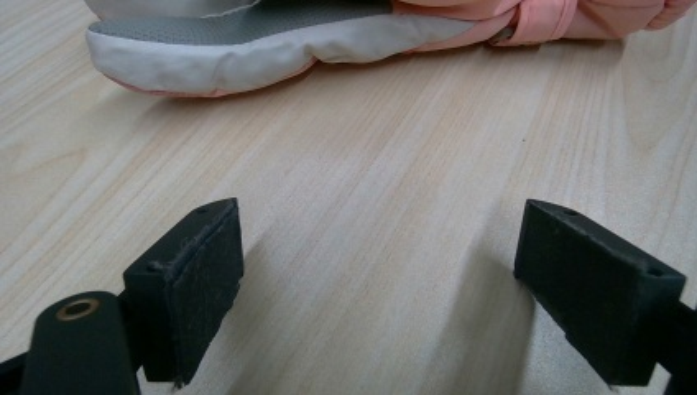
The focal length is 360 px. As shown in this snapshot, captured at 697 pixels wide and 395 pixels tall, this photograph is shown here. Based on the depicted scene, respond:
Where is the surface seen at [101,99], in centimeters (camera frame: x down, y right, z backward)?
(-3.7, -9.3, -13.4)

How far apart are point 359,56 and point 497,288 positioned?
89 mm

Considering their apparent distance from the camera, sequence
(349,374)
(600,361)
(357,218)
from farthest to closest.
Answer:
(357,218)
(349,374)
(600,361)

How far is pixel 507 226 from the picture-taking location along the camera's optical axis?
11.1 centimetres

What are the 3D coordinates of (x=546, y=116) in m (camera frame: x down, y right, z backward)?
(-0.030, 0.073, -0.132)

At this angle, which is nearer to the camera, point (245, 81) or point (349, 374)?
point (349, 374)

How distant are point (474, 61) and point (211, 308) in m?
0.133

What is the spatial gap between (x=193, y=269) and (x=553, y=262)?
7.4cm

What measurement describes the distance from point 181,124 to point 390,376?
0.354ft

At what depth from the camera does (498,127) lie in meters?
0.129

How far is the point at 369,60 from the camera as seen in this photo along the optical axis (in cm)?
13.0

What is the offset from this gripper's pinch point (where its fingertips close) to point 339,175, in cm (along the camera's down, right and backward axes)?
(-1.5, -1.3, -0.5)

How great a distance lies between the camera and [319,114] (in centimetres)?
13.1

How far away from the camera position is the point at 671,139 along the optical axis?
0.127m

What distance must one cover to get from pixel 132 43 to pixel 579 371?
15.6 centimetres

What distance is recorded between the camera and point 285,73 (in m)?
0.123

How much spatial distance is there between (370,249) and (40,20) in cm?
17.6

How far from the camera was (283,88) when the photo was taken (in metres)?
0.137

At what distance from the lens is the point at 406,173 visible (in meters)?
0.120

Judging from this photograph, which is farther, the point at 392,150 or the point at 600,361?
the point at 392,150

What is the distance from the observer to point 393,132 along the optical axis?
0.128 metres

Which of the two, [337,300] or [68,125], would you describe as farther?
[68,125]

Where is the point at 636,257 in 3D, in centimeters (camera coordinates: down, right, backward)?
(1.0, 4.9, -6.0)

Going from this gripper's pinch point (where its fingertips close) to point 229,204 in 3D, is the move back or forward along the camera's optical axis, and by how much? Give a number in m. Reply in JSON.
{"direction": "back", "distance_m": 0.030}

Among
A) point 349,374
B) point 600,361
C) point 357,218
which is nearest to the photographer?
point 600,361

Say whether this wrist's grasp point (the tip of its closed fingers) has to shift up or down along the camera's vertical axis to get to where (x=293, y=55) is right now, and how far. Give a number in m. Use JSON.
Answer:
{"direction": "up", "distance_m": 0.055}

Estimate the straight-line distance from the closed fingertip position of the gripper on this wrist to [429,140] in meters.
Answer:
0.036
